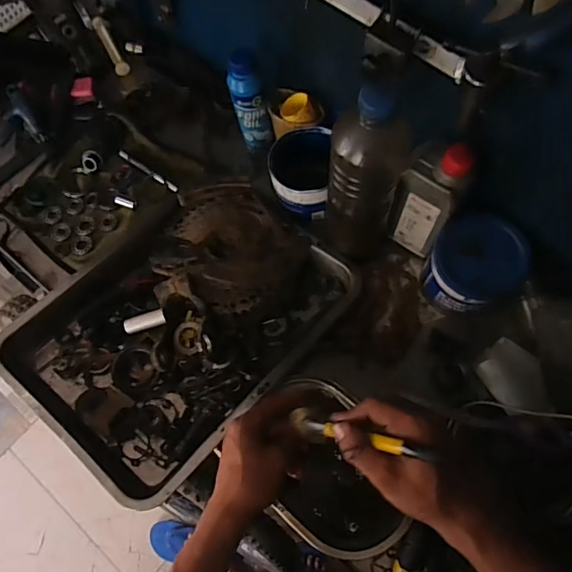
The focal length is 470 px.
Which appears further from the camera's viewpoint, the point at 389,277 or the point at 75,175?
the point at 75,175

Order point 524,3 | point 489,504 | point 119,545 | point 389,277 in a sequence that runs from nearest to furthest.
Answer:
point 524,3, point 489,504, point 389,277, point 119,545

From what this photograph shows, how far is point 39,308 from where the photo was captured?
23.55 inches

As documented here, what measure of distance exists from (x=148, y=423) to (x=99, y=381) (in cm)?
9.1

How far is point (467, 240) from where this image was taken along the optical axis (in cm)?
56.0

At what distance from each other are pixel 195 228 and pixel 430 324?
339 mm

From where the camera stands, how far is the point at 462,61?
0.460 m

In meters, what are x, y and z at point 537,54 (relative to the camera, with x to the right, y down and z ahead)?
(0.208, -0.187, 0.421)

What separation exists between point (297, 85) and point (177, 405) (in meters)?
0.458

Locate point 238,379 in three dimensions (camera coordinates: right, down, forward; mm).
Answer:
(-57, 115, 562)

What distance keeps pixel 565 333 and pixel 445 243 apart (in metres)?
0.160

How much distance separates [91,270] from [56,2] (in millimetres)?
291

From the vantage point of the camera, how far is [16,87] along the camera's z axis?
0.764 metres

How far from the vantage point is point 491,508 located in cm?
52.6

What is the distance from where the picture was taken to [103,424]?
0.541m

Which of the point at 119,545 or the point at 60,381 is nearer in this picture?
the point at 60,381

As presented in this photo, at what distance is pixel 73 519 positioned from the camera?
129.9cm

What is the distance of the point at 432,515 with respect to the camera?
364mm

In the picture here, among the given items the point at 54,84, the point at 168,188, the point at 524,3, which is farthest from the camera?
the point at 54,84

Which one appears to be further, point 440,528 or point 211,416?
point 211,416

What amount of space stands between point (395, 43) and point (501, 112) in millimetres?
123

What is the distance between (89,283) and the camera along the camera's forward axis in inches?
24.68

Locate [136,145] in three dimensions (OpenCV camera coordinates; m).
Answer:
(-0.231, -0.212, 0.764)
